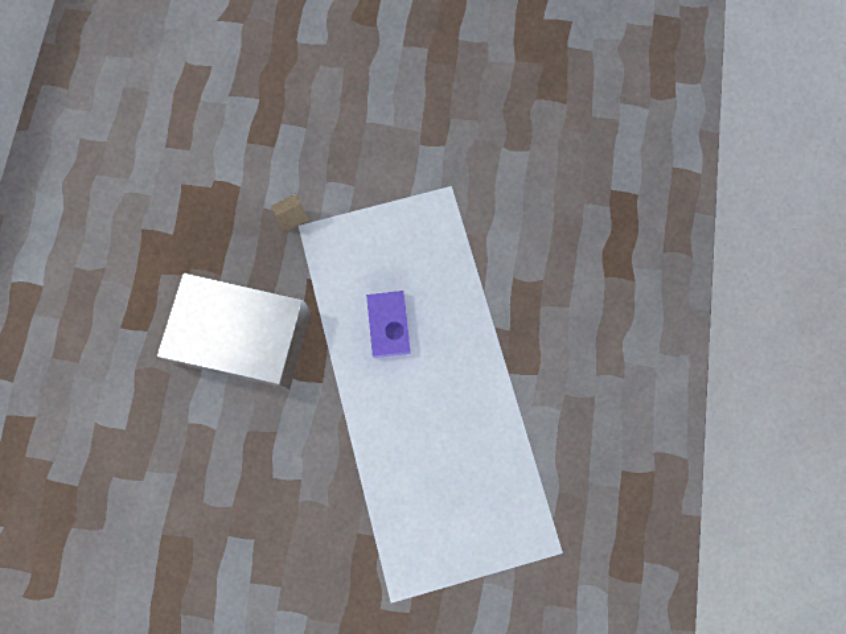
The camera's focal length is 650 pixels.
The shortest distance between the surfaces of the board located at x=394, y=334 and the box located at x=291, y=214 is 5 in.
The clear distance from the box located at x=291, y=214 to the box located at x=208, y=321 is 4 in.
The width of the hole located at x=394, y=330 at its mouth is 1 in.
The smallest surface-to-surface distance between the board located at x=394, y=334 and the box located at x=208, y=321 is 3 in.
